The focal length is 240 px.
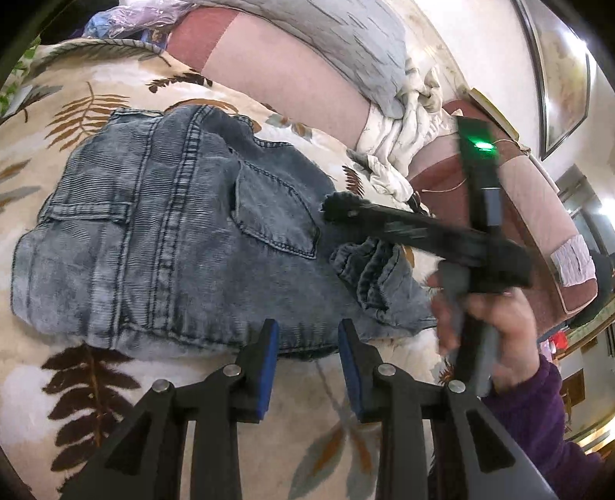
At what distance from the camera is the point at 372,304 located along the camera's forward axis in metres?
0.219

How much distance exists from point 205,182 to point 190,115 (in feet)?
0.259

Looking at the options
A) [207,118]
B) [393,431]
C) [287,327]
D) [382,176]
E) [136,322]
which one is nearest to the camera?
[393,431]

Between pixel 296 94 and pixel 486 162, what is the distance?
1.467ft

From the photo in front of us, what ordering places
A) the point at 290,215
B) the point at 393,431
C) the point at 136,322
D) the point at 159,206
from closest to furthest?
the point at 393,431 < the point at 136,322 < the point at 159,206 < the point at 290,215

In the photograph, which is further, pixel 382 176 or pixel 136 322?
pixel 382 176

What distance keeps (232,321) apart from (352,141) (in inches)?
22.83

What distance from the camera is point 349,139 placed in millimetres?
567

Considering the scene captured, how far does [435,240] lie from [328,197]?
106 millimetres

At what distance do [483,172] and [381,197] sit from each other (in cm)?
45.4

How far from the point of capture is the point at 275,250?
17.8 centimetres

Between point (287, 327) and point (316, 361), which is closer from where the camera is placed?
point (287, 327)

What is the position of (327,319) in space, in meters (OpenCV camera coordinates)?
(0.015, 0.053, 0.177)

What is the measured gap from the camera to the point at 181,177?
126 millimetres

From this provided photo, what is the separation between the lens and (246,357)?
0.088 meters

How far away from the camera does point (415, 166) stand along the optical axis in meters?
0.779

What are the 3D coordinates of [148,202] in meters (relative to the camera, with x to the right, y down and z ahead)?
(-0.089, -0.028, 0.111)

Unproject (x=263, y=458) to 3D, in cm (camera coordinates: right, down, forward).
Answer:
(-2.8, 12.9, 10.4)

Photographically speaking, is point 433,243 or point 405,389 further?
point 433,243

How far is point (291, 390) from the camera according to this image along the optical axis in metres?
0.150

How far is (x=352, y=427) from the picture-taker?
0.513ft

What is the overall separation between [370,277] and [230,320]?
14.3 cm

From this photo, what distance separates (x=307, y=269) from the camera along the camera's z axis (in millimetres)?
206
